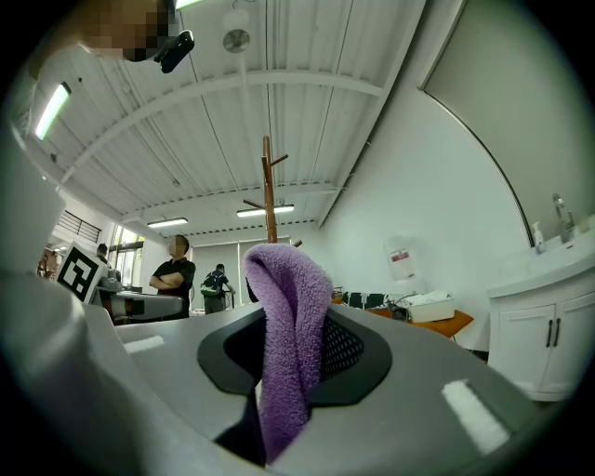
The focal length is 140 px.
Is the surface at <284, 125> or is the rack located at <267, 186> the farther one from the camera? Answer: surface at <284, 125>
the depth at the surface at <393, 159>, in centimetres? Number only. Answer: 139.6
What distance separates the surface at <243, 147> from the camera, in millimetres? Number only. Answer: 1719
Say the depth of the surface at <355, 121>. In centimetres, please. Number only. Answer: 151.5
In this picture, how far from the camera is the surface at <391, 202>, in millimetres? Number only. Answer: 1574
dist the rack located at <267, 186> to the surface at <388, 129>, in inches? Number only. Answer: 74.1
